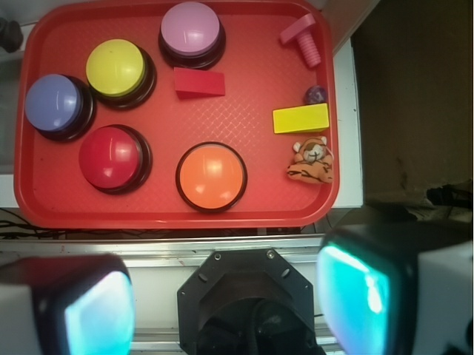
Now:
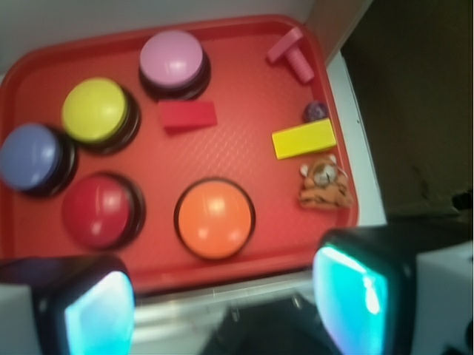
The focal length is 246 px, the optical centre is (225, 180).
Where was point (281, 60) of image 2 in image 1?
[292, 42]
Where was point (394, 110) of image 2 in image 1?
[389, 104]
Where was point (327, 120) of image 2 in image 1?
[325, 104]
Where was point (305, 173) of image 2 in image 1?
[297, 149]
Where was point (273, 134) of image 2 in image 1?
[274, 111]
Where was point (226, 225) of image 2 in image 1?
[220, 184]
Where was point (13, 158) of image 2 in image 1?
[39, 103]
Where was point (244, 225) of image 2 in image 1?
[235, 186]
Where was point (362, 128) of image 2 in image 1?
[357, 116]
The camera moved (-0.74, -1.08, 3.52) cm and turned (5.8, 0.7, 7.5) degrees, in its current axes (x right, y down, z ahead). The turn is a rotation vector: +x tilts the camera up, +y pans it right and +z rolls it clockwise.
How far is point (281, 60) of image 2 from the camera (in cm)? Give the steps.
Same point in image 1: (292, 42)
Lens distortion: too large to triangulate
Depth by eye ≈ 30.4 cm
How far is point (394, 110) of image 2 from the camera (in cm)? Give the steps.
Same point in image 1: (389, 104)
Lens distortion: too large to triangulate
Depth by eye ≈ 28.9 cm
